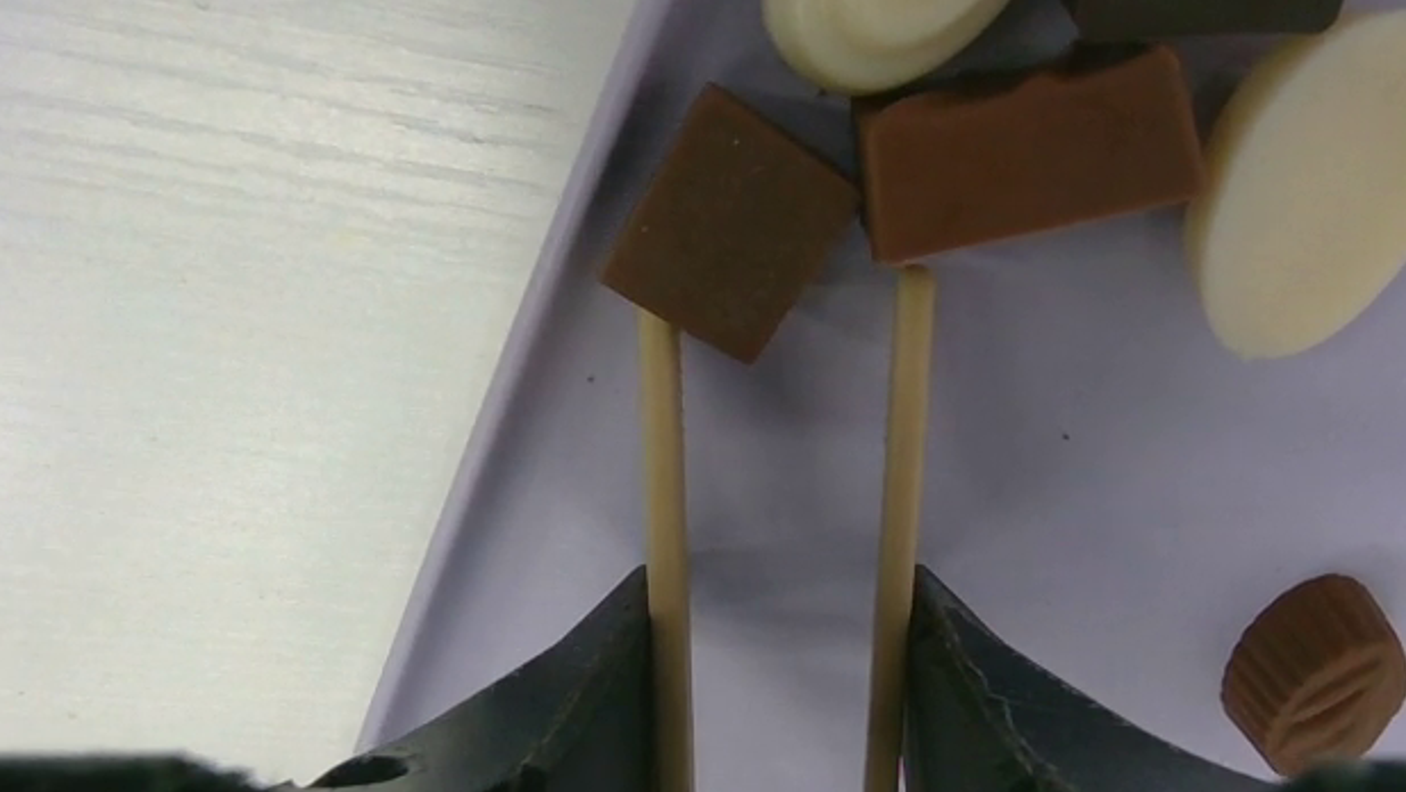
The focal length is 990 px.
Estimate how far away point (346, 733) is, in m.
0.168
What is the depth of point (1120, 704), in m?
0.176
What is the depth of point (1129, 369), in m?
0.137
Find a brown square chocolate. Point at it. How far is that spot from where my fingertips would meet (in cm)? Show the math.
Where the fingertips would meet: pixel (780, 583), depth ≈ 15.0 cm
Brown square chocolate: pixel (745, 212), depth ≈ 11.0 cm
Forward = object depth − fingertip depth = 11.0 − 15.0 = -4.0 cm
Right of the fingertips ≈ -0.4 cm
Down from the fingertips ≈ -4.6 cm
Distance = √(forward² + right² + down²) = √((-4.0)² + (-0.4)² + (-4.6)²) = 6.1 cm
